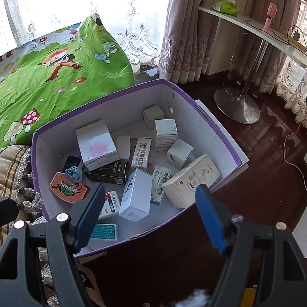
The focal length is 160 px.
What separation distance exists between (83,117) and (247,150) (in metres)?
1.075

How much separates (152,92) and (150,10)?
79.2 cm

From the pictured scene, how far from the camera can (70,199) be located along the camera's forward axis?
252 mm

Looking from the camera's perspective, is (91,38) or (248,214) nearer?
(91,38)

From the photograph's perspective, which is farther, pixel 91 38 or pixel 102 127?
pixel 91 38

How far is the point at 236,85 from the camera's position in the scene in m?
1.345

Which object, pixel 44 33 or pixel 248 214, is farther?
pixel 248 214

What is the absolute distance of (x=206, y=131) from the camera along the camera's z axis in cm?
28.9

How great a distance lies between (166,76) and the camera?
1.056 m

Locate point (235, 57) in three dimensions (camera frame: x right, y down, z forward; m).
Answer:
(0.783, -0.887, 1.176)

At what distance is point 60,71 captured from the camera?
369 mm

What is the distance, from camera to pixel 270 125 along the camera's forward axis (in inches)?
44.82

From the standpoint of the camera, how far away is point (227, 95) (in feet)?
4.003

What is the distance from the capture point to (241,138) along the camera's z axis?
1.049 meters

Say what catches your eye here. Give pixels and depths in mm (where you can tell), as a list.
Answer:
- black box (109, 172): 296 mm
- cream box (190, 181): 264 mm
- cable (303, 182)
- orange basketball tin (68, 187): 261 mm

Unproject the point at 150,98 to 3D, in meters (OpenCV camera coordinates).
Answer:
(-0.007, -0.125, 0.356)

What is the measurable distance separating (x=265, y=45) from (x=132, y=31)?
2.847ft

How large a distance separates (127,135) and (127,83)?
123mm
